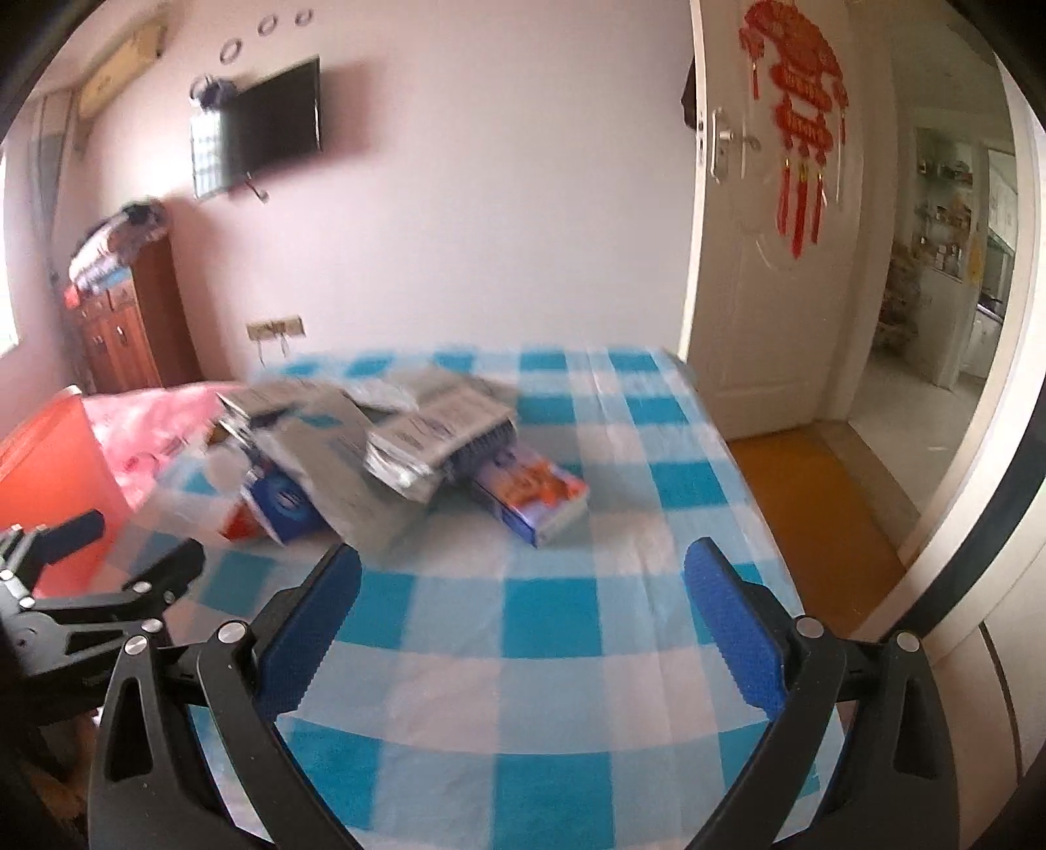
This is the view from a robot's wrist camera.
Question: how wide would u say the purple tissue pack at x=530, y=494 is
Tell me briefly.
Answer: Around 2.8 in across.

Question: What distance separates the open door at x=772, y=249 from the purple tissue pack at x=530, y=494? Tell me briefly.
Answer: approx 45.6 in

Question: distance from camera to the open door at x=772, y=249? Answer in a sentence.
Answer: The open door at x=772, y=249 sits about 37.3 in away.

